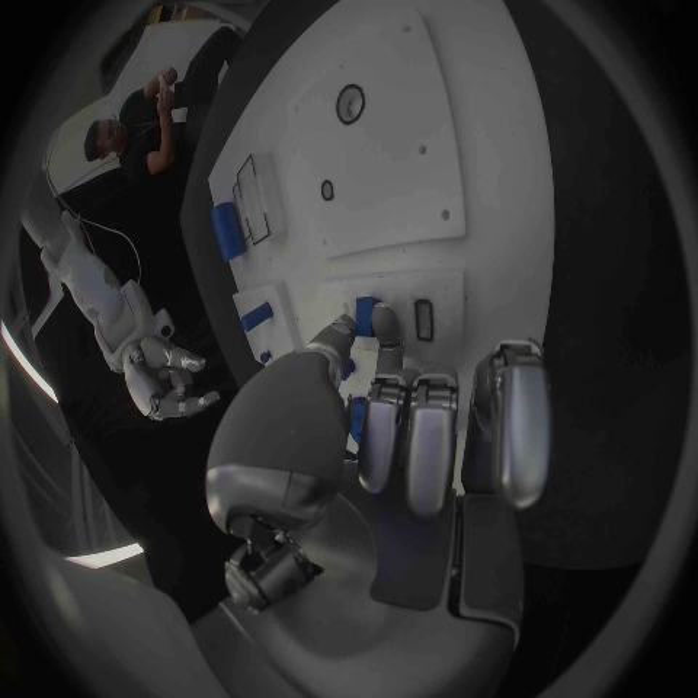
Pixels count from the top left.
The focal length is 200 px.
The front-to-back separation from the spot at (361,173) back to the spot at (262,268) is 122 millimeters.
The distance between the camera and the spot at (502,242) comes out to 83 millimeters.
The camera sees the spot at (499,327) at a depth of 102 millimeters.
